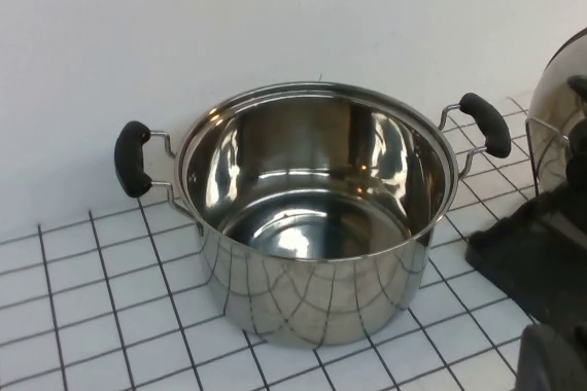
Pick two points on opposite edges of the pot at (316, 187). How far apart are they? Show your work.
Actual size ≈ 25.5 cm
Opposite edges: (297, 344), (317, 82)
Size in the image = √((317 − 297)² + (344 − 82)²) = 263 px
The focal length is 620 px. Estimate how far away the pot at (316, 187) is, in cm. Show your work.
Depth = focal length × actual size / size in the image = 620 × 25.5 / 263 = 60.1 cm
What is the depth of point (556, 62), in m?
0.565
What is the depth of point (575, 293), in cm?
58.7
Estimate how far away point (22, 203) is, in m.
0.617
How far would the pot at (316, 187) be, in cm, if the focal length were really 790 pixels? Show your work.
Depth = focal length × actual size / size in the image = 790 × 25.5 / 263 = 76.6 cm
